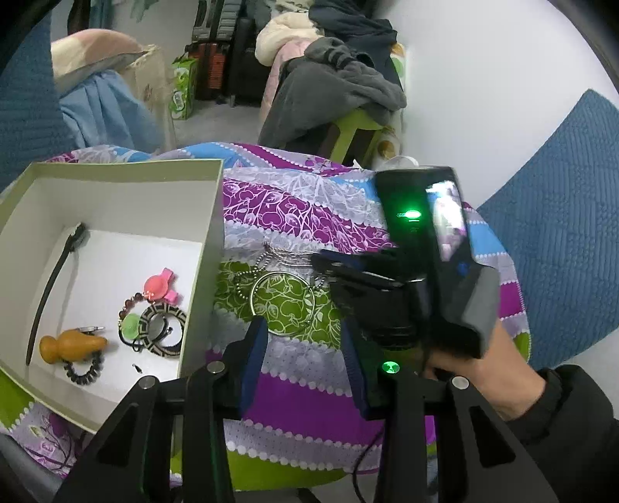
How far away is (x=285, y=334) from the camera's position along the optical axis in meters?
0.211

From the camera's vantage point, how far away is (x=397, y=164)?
58.4cm

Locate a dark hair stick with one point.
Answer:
[46,293]

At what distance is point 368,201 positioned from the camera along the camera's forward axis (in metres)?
0.313

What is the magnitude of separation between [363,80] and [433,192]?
1.954ft

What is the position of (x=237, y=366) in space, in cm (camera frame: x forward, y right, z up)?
(7.9, -2.5, -3.9)

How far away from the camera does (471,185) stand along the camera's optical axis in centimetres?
47.4

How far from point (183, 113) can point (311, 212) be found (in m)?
1.274

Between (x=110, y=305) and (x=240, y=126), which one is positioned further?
(x=240, y=126)

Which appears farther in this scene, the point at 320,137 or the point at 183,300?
the point at 320,137

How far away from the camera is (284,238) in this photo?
0.871 ft

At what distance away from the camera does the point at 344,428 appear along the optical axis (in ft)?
0.570

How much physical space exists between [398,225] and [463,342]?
74mm

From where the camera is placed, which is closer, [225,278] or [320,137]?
[225,278]

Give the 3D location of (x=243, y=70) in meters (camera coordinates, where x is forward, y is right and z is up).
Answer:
(1.035, -0.354, 1.106)

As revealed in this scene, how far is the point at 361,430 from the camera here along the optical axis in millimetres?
175

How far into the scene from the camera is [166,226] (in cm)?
20.7

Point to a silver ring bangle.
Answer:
(282, 304)

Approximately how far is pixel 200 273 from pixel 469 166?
2.128ft
